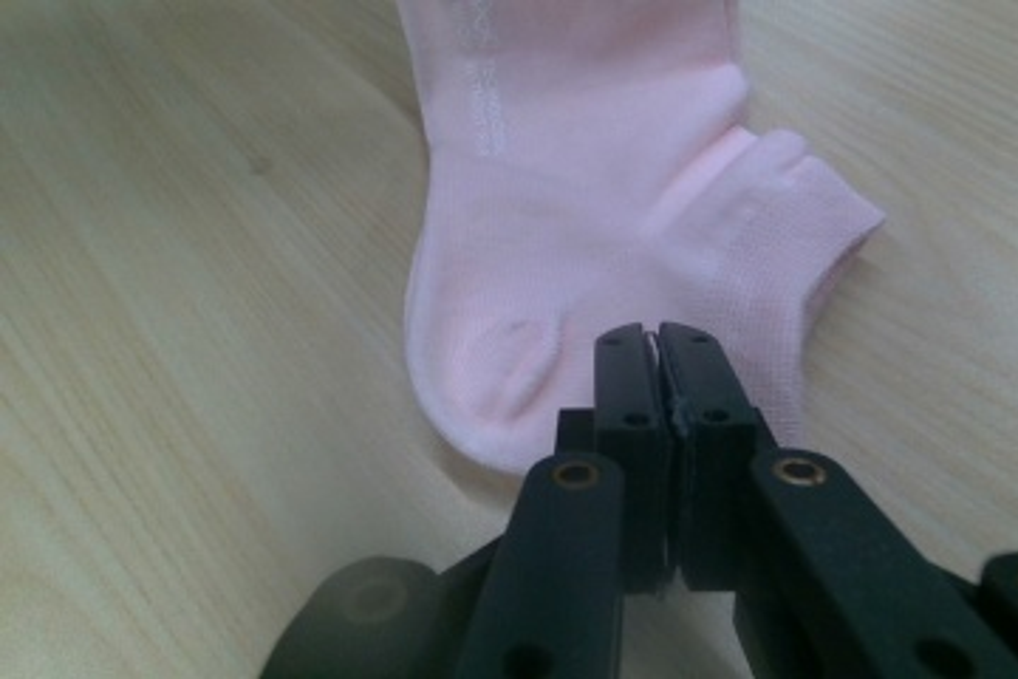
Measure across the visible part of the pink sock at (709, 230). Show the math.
Physical span: about 9.4 cm
Endpoints: (423, 236), (873, 228)
Span in the image = sqrt((873 - 423)^2 + (236 - 228)^2) = 450 px
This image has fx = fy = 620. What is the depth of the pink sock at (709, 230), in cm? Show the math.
Depth = focal length * physical span / span in the image = 620 * 9.4 / 450 = 13.0 cm
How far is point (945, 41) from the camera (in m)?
0.178
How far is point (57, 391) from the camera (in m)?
0.124
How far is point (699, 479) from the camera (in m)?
0.071
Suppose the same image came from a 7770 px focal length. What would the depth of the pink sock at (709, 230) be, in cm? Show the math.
Depth = focal length * physical span / span in the image = 7770 * 9.4 / 450 = 162.3 cm
